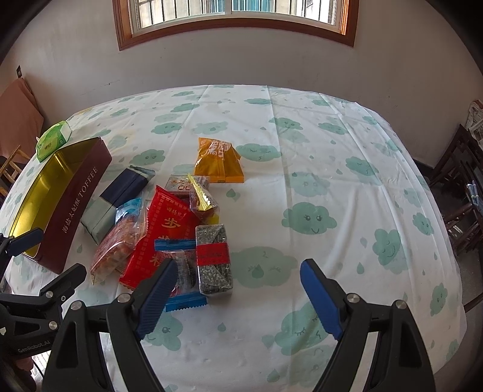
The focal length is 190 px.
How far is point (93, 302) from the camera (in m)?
0.14
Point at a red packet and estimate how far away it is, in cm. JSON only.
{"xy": [166, 232], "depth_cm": 16.6}
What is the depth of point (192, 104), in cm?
39.4
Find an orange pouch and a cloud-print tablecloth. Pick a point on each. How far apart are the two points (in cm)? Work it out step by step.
Orange pouch: pixel (217, 159), depth ≈ 23.1 cm
Cloud-print tablecloth: pixel (332, 180), depth ≈ 24.3 cm
Gap in the image plane ≈ 16.4 cm
Depth gap = 24.3 - 23.1 = 1.2 cm
Straight-line distance = √(gap in the image plane² + depth gap²) = √(16.4² + 1.2²) = 16.4 cm
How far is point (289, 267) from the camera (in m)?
0.17
